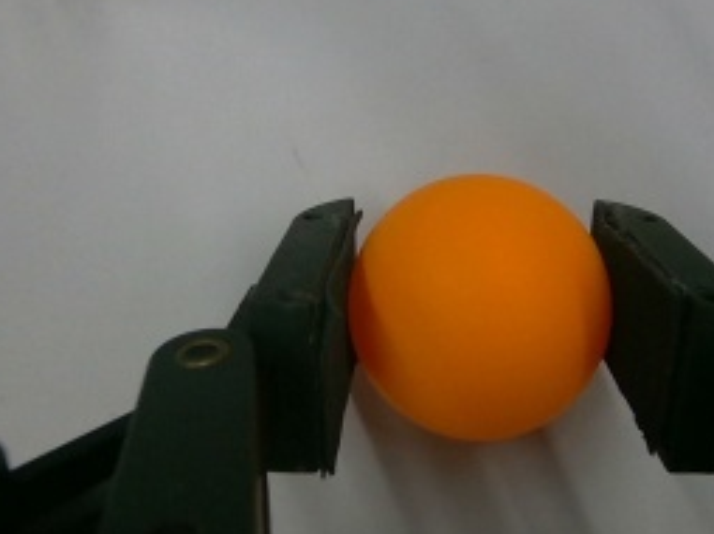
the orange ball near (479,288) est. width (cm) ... 3
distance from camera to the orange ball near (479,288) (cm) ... 7
